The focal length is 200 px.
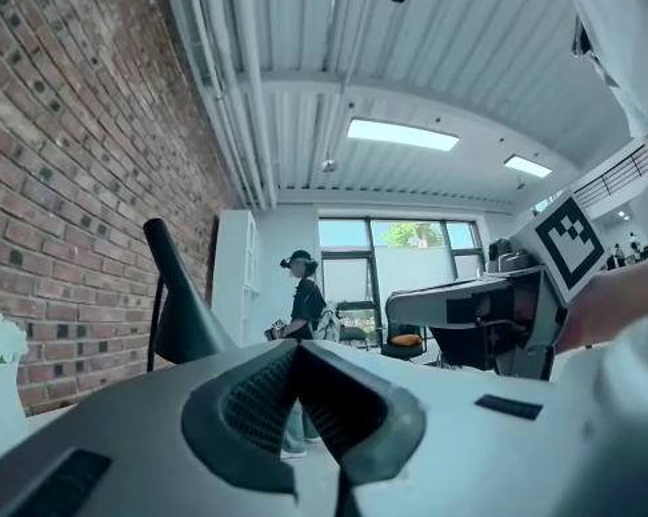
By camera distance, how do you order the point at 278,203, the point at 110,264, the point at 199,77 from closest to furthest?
the point at 110,264
the point at 199,77
the point at 278,203

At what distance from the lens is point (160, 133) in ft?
2.264

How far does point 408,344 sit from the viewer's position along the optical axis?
2430 mm

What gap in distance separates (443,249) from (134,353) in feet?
14.321

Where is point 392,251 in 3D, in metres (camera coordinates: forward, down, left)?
(3.444, -0.117, -1.183)

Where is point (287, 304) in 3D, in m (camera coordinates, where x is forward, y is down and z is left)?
(2.690, 0.632, 0.488)

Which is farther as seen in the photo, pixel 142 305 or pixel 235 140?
pixel 235 140

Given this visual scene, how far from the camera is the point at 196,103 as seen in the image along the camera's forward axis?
3.215 feet

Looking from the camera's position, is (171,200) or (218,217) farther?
(218,217)

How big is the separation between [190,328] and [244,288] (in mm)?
1314

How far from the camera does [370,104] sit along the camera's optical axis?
1.659 metres

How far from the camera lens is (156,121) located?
63.5 centimetres

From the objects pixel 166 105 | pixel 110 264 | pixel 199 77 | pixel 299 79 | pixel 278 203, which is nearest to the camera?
pixel 110 264

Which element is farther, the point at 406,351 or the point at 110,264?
the point at 406,351

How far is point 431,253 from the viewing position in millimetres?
3582

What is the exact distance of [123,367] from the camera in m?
0.515

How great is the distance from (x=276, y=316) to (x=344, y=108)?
8.489ft

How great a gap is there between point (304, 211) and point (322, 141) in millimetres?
1160

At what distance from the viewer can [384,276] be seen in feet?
10.877

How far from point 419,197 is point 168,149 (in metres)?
3.670

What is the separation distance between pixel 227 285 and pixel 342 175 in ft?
7.411

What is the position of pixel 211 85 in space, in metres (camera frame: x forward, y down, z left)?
(1.031, -1.275, 0.793)

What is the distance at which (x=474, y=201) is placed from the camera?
366.4 centimetres
